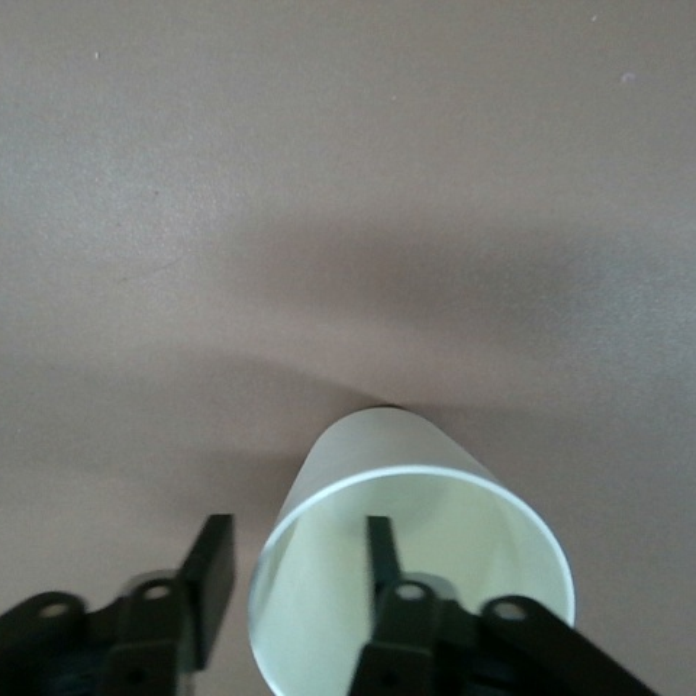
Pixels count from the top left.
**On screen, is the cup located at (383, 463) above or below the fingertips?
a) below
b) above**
b) above

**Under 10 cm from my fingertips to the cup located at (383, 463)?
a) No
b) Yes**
b) Yes

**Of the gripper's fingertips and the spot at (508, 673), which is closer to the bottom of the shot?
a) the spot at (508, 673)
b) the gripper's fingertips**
a) the spot at (508, 673)

